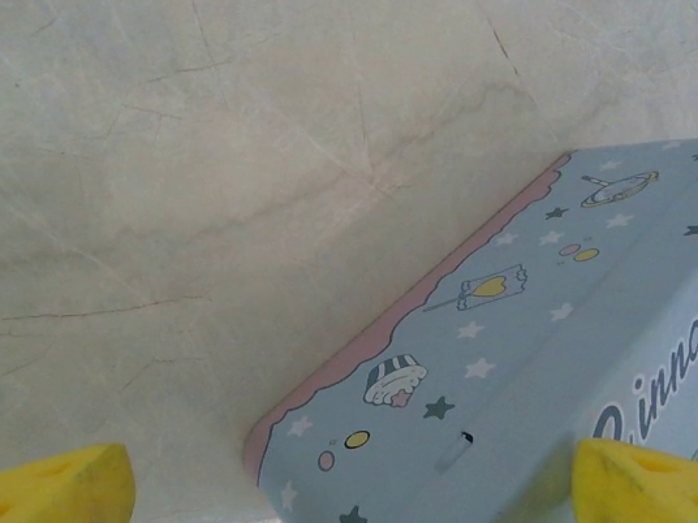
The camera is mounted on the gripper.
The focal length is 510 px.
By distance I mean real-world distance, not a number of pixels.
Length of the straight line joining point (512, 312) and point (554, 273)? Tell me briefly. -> The distance is about 1.7cm.
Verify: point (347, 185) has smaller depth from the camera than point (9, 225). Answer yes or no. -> no
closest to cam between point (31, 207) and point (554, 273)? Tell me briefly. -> Should be point (31, 207).
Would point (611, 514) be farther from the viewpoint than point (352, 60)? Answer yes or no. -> no
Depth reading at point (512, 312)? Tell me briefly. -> Roughly 12.4cm.
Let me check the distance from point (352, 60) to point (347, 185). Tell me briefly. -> Roughly 3.5cm.
